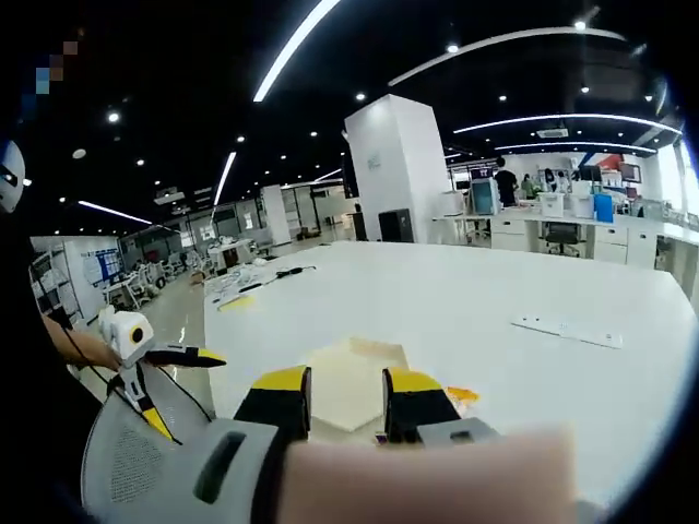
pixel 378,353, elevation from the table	1.7 cm
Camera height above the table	28.5 cm
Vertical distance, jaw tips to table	19.7 cm
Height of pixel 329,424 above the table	0.0 cm
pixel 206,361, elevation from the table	11.4 cm
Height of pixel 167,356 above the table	14.0 cm
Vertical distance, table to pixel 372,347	2.5 cm
